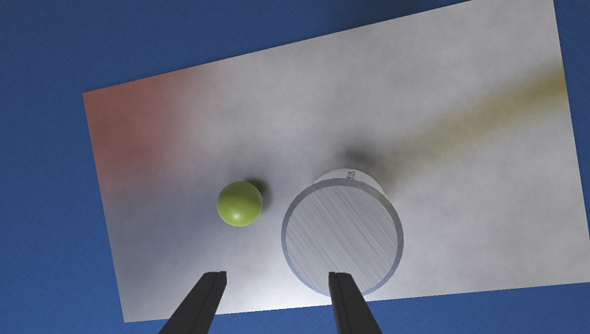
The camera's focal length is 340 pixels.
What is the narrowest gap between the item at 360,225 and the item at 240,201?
About 0.037 meters.

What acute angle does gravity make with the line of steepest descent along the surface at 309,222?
About 90 degrees.

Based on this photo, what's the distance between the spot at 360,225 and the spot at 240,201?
About 0.122 meters.

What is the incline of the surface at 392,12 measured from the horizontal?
About 0 degrees.

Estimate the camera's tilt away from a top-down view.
About 11 degrees.

